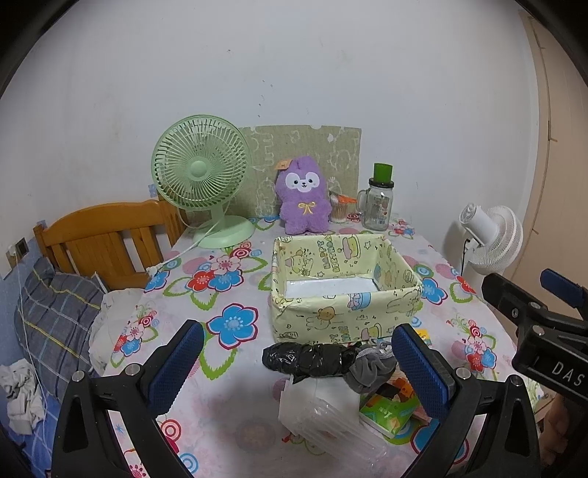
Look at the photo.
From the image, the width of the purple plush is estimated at 12.3 centimetres.
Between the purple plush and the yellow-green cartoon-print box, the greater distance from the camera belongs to the purple plush.
